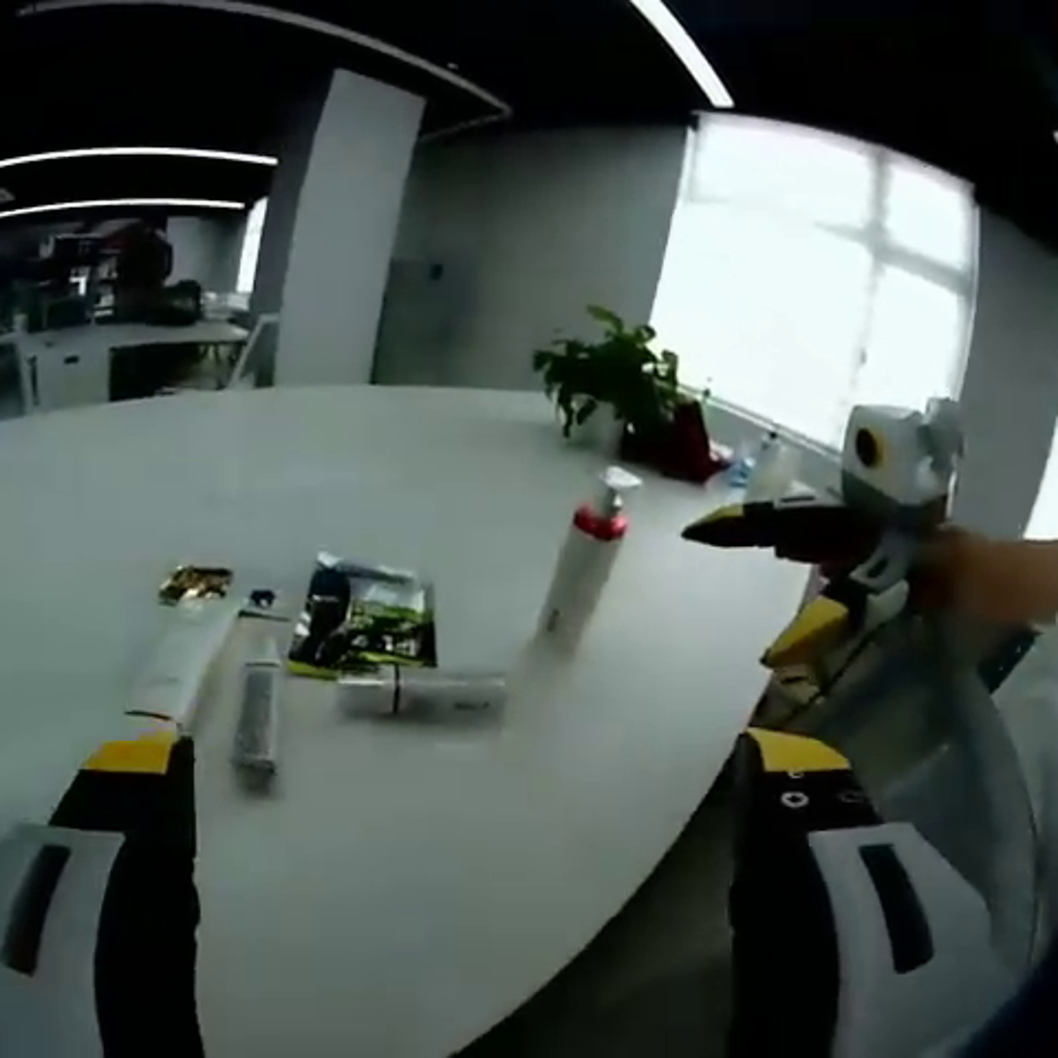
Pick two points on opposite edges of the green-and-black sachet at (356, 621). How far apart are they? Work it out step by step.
Real size: about 11.4 cm
Edges: (306, 610), (434, 639)
Size in the image = sqrt((434 - 306)^2 + (639 - 610)^2) = 131 px
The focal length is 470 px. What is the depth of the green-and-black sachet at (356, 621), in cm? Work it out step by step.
Depth = focal length * real size / size in the image = 470 * 11.4 / 131 = 40.9 cm
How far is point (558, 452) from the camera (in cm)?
102.0
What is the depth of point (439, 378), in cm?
354.6
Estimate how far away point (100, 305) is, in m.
2.81
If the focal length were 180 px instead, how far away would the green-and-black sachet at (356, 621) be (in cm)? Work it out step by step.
Depth = focal length * real size / size in the image = 180 * 11.4 / 131 = 15.7 cm
